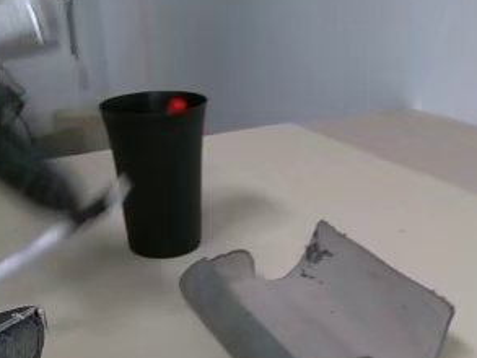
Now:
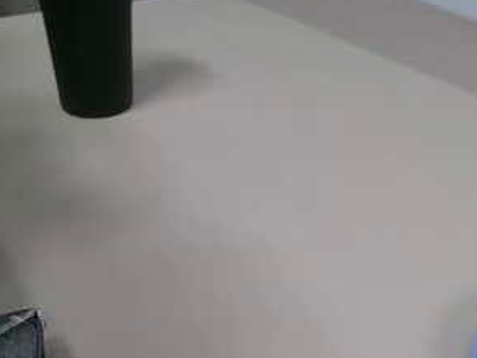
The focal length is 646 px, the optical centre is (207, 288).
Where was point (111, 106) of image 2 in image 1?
[179, 246]
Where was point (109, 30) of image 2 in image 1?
[179, 173]
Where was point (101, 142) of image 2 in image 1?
[168, 284]
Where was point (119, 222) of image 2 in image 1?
out of view
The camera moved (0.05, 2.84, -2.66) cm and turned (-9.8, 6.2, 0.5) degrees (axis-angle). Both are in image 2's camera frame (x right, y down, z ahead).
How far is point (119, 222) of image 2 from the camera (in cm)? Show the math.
Same point in image 1: out of view, so can't triangulate
Estimated depth ≈ 39.3 cm
